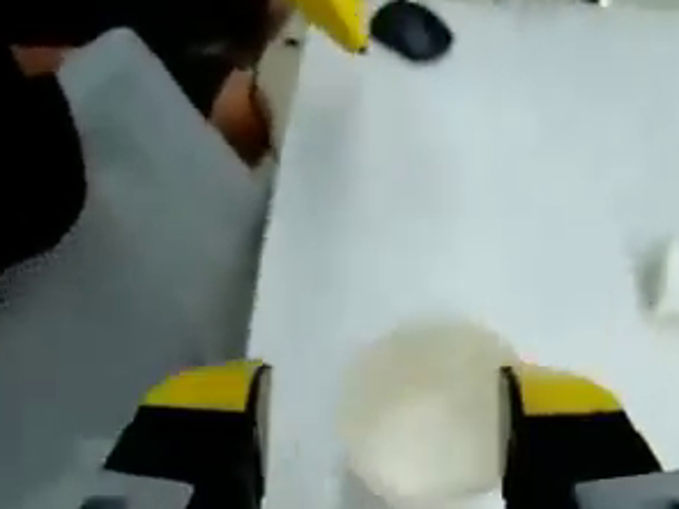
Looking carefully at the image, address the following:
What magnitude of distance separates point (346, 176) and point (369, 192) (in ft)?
0.079

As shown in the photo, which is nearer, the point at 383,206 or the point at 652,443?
the point at 652,443

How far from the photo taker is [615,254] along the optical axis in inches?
11.96

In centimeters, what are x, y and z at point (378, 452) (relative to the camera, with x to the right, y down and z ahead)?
(1.2, 6.9, 16.0)

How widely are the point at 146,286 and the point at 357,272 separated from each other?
13.4cm

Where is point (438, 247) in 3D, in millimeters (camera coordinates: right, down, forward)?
(66, -4, 324)

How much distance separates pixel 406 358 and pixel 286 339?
134mm

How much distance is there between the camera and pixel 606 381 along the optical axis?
259mm

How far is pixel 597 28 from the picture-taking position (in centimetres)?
45.4

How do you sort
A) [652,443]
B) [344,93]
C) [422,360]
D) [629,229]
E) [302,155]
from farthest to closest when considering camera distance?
[344,93] → [302,155] → [629,229] → [652,443] → [422,360]

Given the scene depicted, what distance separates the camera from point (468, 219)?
1.094ft

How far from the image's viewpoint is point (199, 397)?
0.322ft

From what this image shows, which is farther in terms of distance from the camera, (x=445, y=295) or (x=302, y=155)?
(x=302, y=155)

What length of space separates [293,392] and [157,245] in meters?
0.115

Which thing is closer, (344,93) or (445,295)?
(445,295)

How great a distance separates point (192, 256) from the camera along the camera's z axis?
11.63 inches

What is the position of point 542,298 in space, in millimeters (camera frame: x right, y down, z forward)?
(128, 32, 295)

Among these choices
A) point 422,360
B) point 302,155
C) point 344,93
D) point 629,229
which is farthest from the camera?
point 344,93

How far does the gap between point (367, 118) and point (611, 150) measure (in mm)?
211

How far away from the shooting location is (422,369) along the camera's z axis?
0.174 metres

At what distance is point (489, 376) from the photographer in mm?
168

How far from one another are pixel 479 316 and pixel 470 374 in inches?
5.11

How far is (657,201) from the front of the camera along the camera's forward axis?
32.2cm
